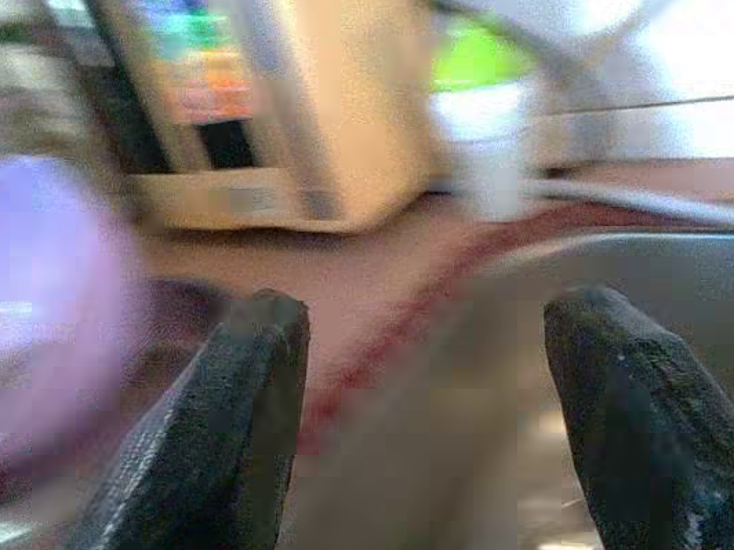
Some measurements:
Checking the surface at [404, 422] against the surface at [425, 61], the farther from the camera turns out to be the surface at [425, 61].
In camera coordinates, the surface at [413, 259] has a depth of 0.33 metres.
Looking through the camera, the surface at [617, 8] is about 0.33 metres away.
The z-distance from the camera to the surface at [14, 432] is 0.18 metres.
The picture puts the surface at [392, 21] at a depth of 0.30 metres.
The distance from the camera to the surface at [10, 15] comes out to 0.34 metres.
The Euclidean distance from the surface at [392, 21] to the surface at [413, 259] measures 0.13 metres.
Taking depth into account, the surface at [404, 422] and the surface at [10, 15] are 0.33 metres apart.
